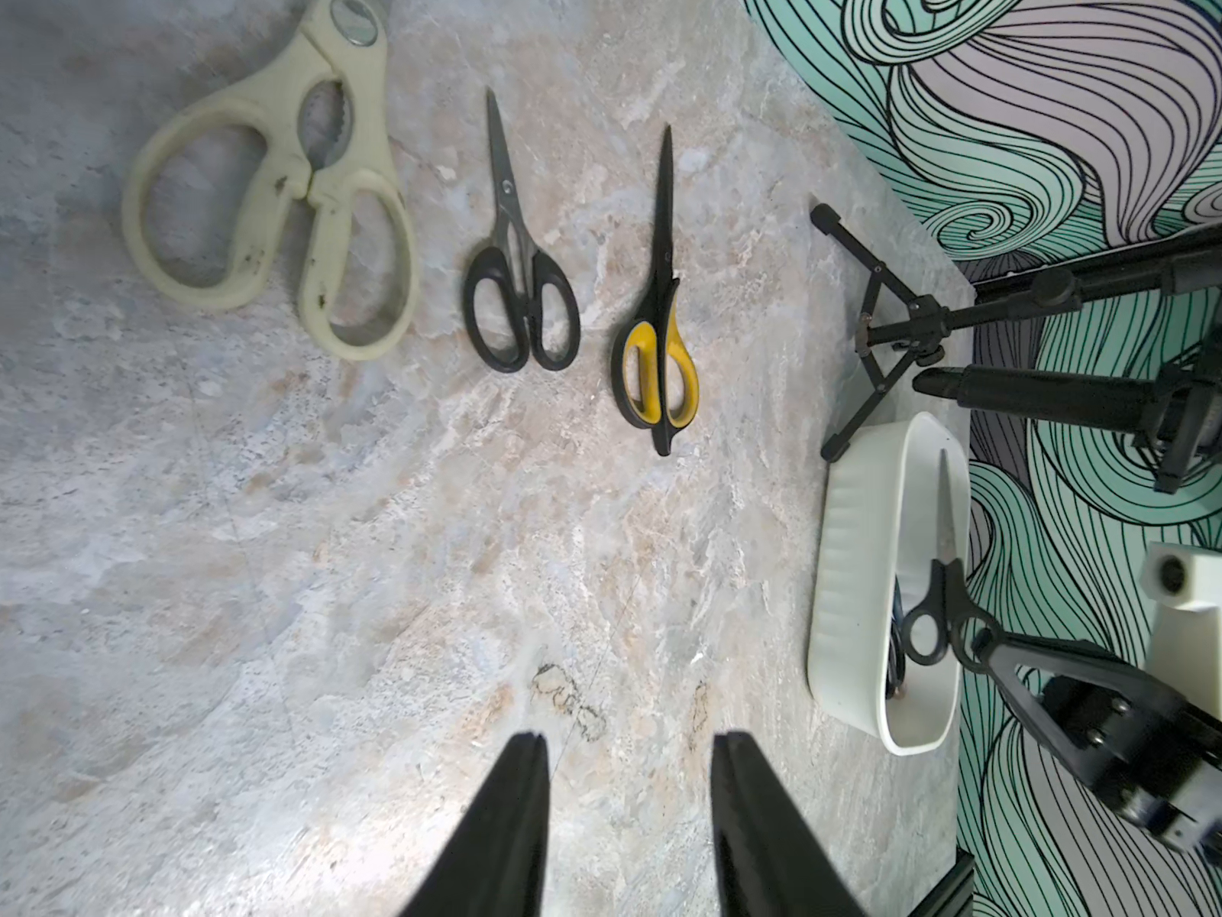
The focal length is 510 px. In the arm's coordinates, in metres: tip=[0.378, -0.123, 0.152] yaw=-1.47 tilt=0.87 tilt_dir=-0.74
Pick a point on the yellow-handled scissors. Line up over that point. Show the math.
Yellow-handled scissors: at (337, 49)
Spot straight below the gripper: (390, 623)
Error right in the picture ≈ -0.029 m
Error up in the picture ≈ 0.195 m
Picture right, in the arm's axes = (cos(yaw), sin(yaw)) = (cos(-1.47), sin(-1.47)) = (0.101, -0.995)
Picture up, in the arm's axes = (-sin(yaw), cos(yaw)) = (0.995, 0.101)
Move = error right × picture right + error up × picture up = -0.029 × (0.101, -0.995) + 0.195 × (0.995, 0.101) = (0.191, 0.049) m
Goal = tip + move = (0.378, -0.123) + (0.191, 0.049) = (0.569, -0.074) m
Distance to move = √(0.191² + 0.049²) = 0.197 m
Lined up before the move (within 0.02 m)? 0.197 ≥ 0.02, so no
